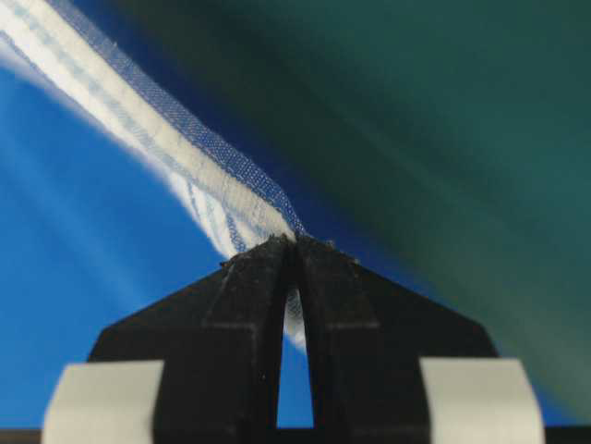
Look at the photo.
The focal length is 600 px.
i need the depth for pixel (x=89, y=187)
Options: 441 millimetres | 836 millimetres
441 millimetres
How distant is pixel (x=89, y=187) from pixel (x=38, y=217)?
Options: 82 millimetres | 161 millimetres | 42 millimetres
42 millimetres
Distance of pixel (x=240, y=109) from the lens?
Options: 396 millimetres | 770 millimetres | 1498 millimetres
396 millimetres
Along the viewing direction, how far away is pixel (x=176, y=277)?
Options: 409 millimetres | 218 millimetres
409 millimetres
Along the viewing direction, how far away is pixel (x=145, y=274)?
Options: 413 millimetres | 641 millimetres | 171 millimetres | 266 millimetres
413 millimetres
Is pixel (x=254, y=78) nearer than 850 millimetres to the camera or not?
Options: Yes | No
Yes
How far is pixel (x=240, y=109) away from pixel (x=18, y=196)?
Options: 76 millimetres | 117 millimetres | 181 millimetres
181 millimetres
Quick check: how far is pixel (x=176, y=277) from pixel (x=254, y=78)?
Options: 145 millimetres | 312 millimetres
145 millimetres
